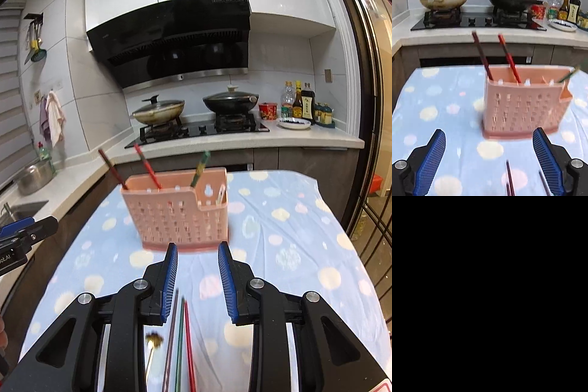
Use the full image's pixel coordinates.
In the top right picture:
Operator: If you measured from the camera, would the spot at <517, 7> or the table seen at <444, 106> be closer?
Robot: The table seen at <444, 106>.
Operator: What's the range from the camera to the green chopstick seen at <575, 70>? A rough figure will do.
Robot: 0.27m.
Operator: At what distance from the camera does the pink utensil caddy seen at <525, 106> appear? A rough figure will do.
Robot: 0.31m.
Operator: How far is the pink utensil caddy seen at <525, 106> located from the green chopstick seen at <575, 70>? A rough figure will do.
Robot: 0.11m.
